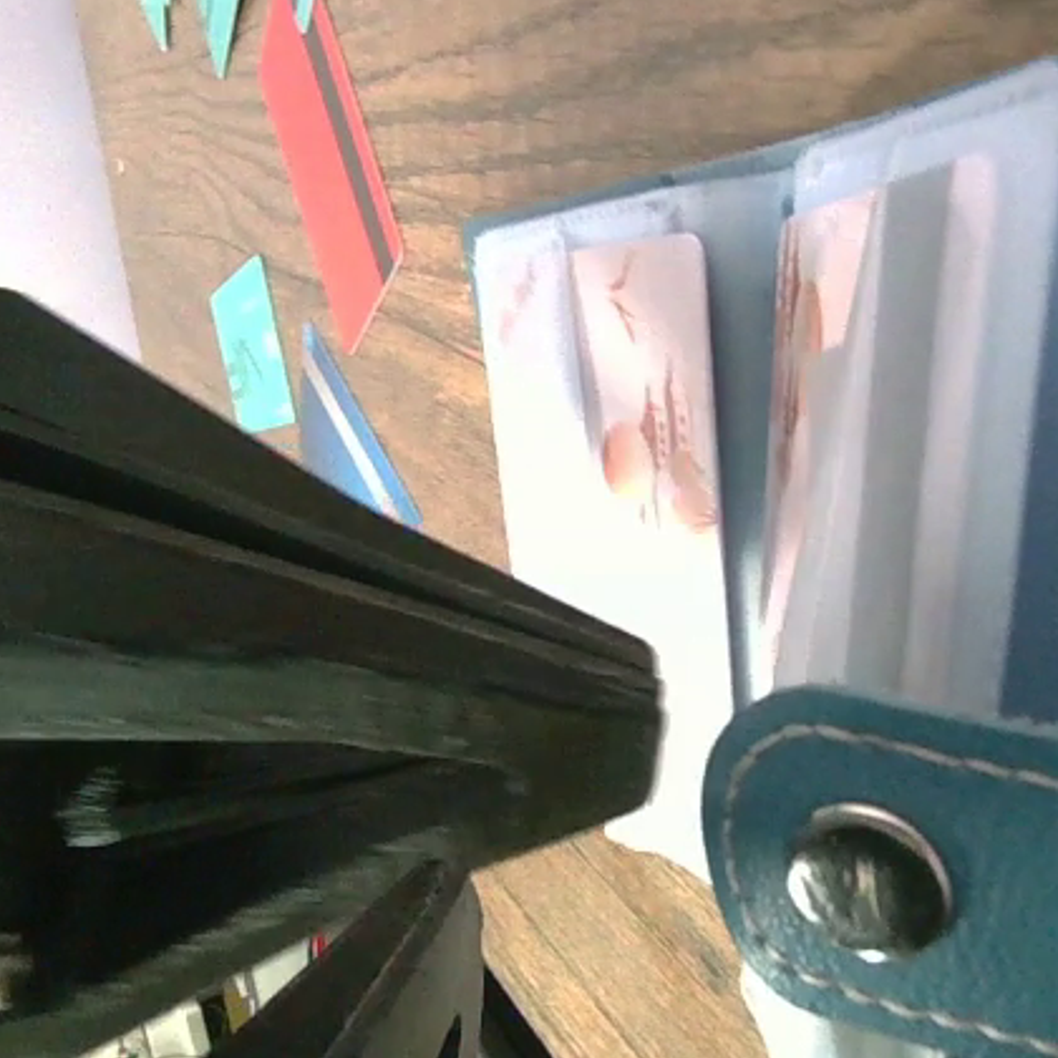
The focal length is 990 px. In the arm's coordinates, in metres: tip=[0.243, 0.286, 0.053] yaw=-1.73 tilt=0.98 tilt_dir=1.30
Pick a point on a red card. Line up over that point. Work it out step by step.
Red card: at (311, 104)
Going straight down, the gripper lands at: (946, 786)
Offset right in the picture ~ -0.201 m
Offset up in the picture ~ 0.089 m
Picture right, in the arm's axes = (cos(yaw), sin(yaw)) = (cos(-1.73), sin(-1.73)) = (-0.159, -0.987)
Picture up, in the arm's axes = (-sin(yaw), cos(yaw)) = (0.987, -0.159)
Move = offset right * picture right + offset up * picture up = -0.201 * (-0.159, -0.987) + 0.089 * (0.987, -0.159) = (0.120, 0.184) m
New position = tip + move = (0.243, 0.286) + (0.120, 0.184) = (0.363, 0.470) m
Length of the move = sqrt(0.120**2 + 0.184**2) = 0.220 m
Lined up before the move (within 0.02 m)? 0.220 >= 0.02, so no
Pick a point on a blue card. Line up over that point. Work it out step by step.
Blue card: at (245, 318)
Going straight down, the gripper lands at: (946, 786)
Offset right in the picture ~ -0.303 m
Offset up in the picture ~ 0.029 m
Picture right, in the arm's axes = (cos(yaw), sin(yaw)) = (cos(-1.73), sin(-1.73)) = (-0.159, -0.987)
Picture up, in the arm's axes = (-sin(yaw), cos(yaw)) = (0.987, -0.159)
Move = offset right * picture right + offset up * picture up = -0.303 * (-0.159, -0.987) + 0.029 * (0.987, -0.159) = (0.077, 0.294) m
New position = tip + move = (0.243, 0.286) + (0.077, 0.294) = (0.320, 0.580) m
Length of the move = sqrt(0.077**2 + 0.294**2) = 0.304 m
Lined up before the move (within 0.02 m)? 0.304 >= 0.02, so no
